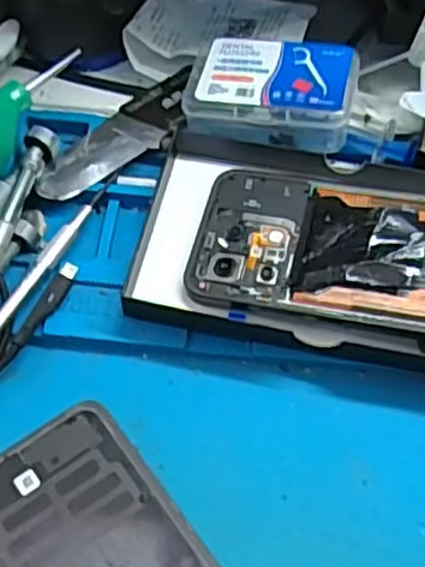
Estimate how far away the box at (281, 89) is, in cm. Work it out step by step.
Endpoints: (189, 78), (351, 105)
True size ≈ 8.5 cm
Size in pixels = √((351 − 189)² + (105 − 78)²) = 164 px
Focal length ≈ 750 px
Depth = focal length × true size ÷ size in pixels = 750 × 8.5 ÷ 164 = 38.9 cm
